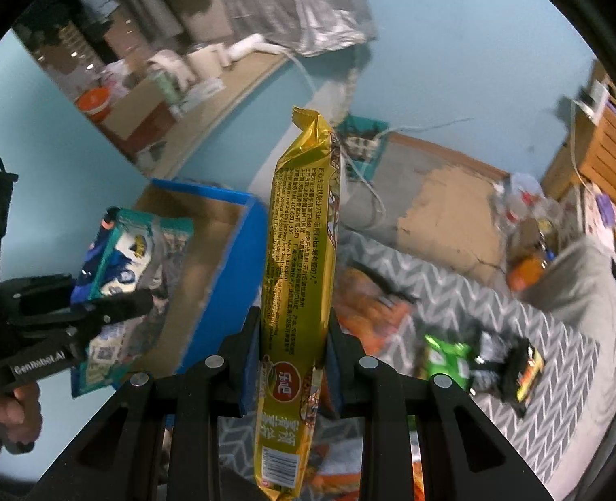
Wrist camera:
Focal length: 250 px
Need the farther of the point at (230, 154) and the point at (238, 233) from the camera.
The point at (230, 154).
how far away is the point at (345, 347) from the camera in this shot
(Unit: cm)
Roughly 8.8 centimeters.
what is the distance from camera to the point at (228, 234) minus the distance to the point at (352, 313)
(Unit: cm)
Roughly 12.7 centimeters.
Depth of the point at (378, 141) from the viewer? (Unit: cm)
Roughly 119.2 centimeters.
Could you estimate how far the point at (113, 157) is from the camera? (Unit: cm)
Roughly 35.5 centimeters.
